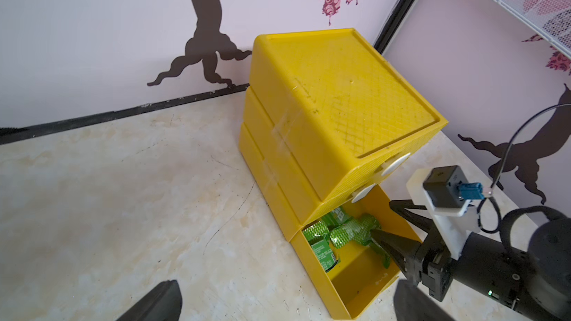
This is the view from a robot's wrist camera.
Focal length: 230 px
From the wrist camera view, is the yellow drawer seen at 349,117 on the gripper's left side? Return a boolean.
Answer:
False
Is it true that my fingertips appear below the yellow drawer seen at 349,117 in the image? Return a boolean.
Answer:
True.
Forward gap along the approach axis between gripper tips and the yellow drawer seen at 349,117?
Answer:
It's 7.5 inches.
